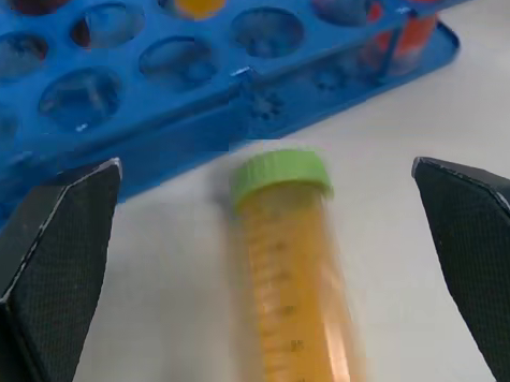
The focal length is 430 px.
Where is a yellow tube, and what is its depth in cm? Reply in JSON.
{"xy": [308, 346], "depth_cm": 12.6}
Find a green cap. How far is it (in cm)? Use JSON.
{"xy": [277, 166], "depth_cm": 15.0}
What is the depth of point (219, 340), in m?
0.143
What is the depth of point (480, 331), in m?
0.075
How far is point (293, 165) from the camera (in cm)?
15.0
